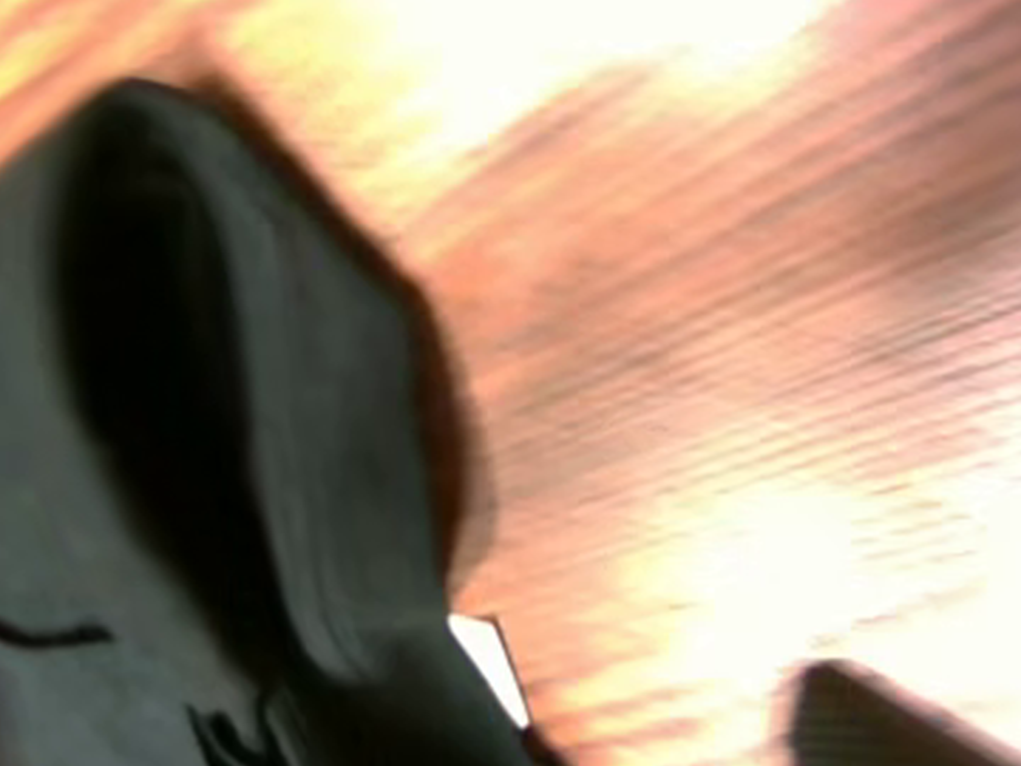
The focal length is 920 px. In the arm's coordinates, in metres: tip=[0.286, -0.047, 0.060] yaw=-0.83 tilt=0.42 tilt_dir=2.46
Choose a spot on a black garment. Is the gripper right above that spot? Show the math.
Black garment: at (72, 480)
Where the gripper would land: (561, 397)
Offset right in the picture ~ -0.101 m
Offset up in the picture ~ -0.039 m
Picture right, in the arm's axes = (cos(yaw), sin(yaw)) = (cos(-0.83), sin(-0.83)) = (0.675, -0.738)
Picture up, in the arm's axes = (-sin(yaw), cos(yaw)) = (0.738, 0.675)
Move = offset right * picture right + offset up * picture up = -0.101 * (0.675, -0.738) + (-0.039) * (0.738, 0.675) = (-0.097, 0.048) m
New position = tip + move = (0.286, -0.047) + (-0.097, 0.048) = (0.189, 0.001) m
Distance to move = sqrt((-0.097)**2 + 0.048**2) = 0.108 m
Lined up (within 0.02 m)? 0.108 >= 0.02, so no
